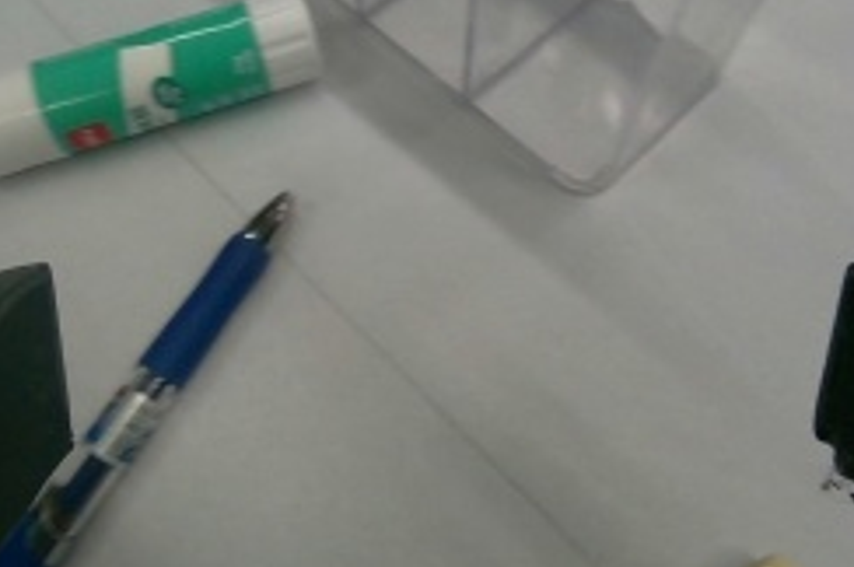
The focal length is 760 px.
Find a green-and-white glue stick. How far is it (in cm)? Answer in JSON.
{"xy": [215, 61], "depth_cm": 19.0}
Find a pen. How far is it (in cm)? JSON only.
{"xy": [29, 558], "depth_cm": 15.4}
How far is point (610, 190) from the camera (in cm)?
19.2
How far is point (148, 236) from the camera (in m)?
0.195
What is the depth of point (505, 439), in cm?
16.7
